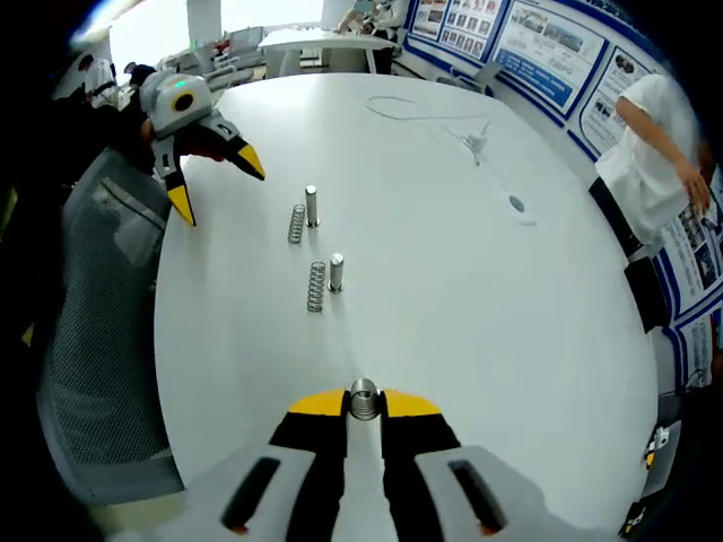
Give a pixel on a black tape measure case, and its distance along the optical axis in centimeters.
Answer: I'd need a view that shows the black tape measure case, and this one doesn't.
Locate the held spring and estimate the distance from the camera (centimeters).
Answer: (362, 398), 11.0 cm
